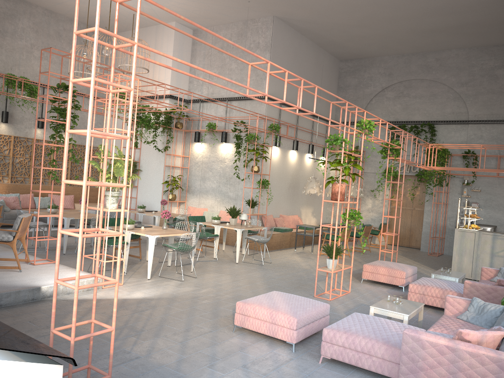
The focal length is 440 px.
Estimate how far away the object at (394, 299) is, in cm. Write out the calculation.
Edge pixels: (387, 298), (402, 301)
True size ≈ 22.1 cm
Size in the image = √((402 - 387)² + (301 - 298)²) = 15 px
Distance from the camera = focal length × true size / size in the image = 440 × 22.1 / 15 = 648.3 cm
